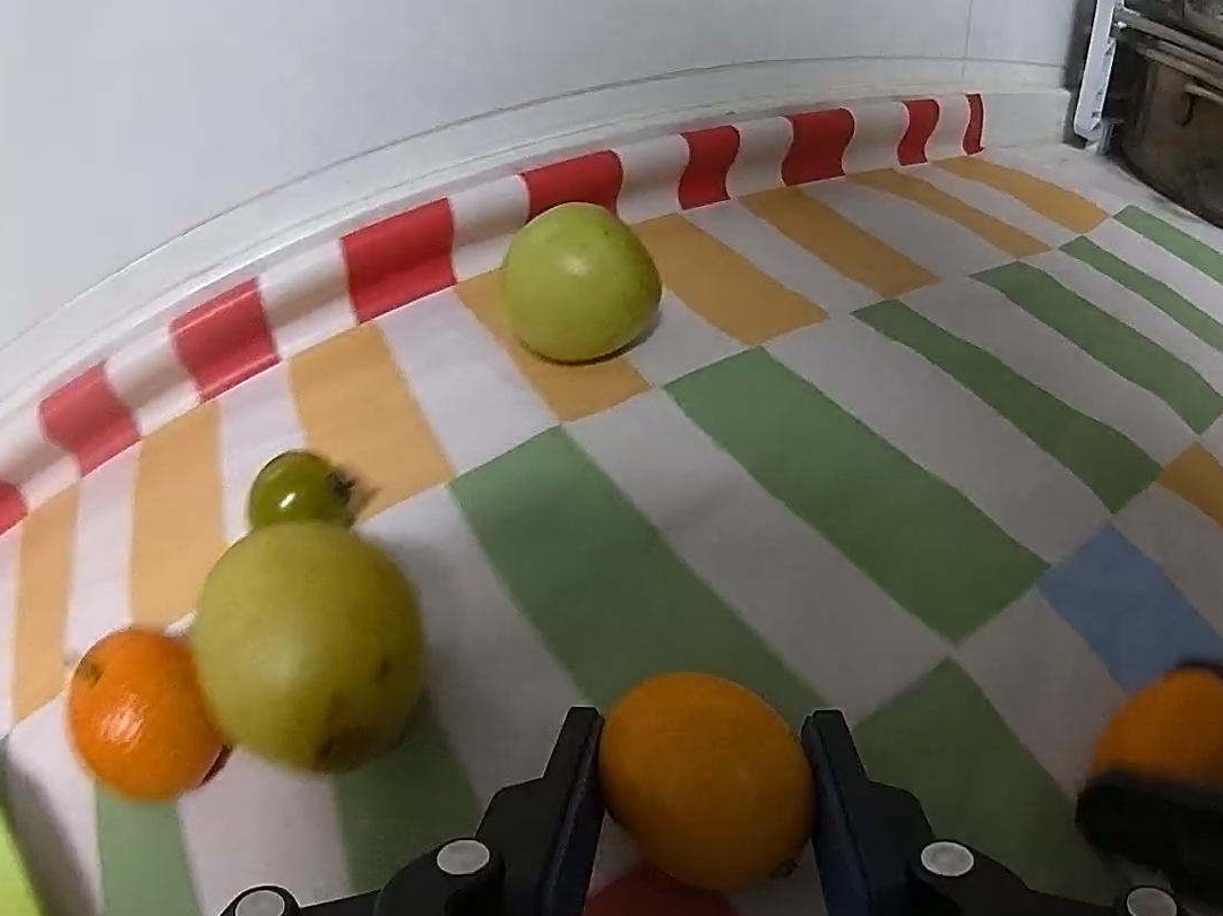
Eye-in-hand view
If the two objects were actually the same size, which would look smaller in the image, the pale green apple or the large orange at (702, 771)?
The pale green apple.

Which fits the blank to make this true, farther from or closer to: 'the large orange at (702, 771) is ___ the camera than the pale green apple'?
Closer to.

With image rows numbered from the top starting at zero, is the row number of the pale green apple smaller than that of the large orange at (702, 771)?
Yes.

